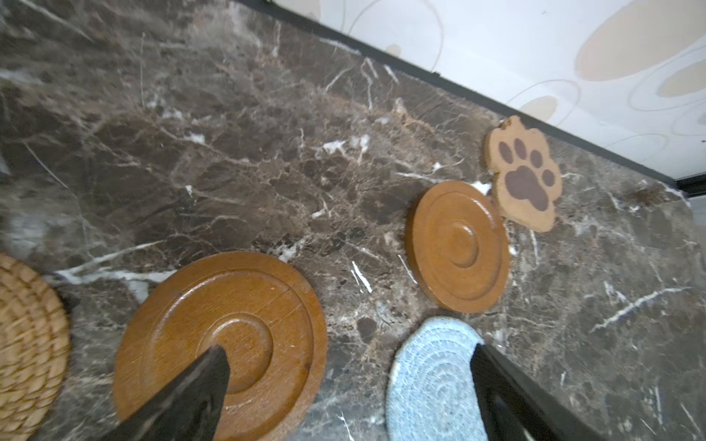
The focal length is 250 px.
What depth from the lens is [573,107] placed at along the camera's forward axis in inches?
13.25

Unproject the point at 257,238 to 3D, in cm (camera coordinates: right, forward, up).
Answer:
(-6.3, 16.8, -1.2)

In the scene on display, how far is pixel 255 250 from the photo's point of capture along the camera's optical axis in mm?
166

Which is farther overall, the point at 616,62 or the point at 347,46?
the point at 616,62

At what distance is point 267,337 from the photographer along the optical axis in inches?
6.00

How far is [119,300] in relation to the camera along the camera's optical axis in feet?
0.447

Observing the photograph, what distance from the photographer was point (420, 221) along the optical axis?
0.207m

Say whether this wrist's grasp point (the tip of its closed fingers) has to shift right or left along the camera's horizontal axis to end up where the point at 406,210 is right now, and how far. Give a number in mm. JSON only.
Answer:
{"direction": "right", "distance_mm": 50}

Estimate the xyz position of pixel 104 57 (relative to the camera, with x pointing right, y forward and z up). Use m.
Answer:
(-0.154, 0.156, 0.096)

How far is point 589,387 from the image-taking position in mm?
255

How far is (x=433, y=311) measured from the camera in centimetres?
20.8

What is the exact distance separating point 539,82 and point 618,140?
0.700 ft

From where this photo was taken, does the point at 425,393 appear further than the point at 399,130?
No

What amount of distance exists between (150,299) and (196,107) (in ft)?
0.386

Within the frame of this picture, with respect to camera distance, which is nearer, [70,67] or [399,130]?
[70,67]

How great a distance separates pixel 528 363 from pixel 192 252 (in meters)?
0.298

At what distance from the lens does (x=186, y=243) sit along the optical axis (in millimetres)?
153

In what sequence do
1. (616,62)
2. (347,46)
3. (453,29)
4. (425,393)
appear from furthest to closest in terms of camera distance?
(616,62) > (453,29) > (347,46) > (425,393)

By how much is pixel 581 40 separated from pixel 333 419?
1.310 feet

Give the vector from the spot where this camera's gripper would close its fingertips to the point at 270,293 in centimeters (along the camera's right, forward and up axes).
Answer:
(-4.9, 6.2, 0.8)

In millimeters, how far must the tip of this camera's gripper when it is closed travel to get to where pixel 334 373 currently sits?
89

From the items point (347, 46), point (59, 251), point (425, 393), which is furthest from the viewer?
point (347, 46)

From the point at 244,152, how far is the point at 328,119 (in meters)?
0.073

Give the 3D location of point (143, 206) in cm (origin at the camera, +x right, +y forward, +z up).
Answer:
(-12.4, 14.8, 0.8)

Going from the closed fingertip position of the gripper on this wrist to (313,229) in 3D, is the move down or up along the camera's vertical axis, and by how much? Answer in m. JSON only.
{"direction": "up", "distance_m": 0.044}

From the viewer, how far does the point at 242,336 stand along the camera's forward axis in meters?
0.148
